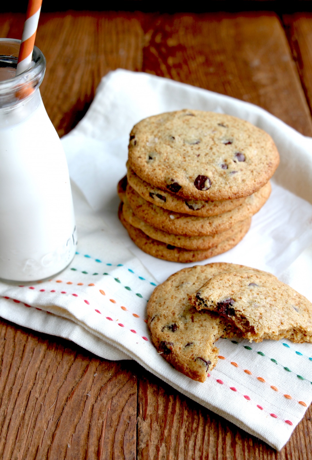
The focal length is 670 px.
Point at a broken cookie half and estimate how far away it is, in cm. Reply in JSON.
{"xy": [187, 322], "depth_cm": 34.4}
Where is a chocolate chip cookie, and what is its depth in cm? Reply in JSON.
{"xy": [201, 155], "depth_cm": 37.4}
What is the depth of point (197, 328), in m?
0.34
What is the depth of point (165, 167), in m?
0.37
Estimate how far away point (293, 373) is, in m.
0.34
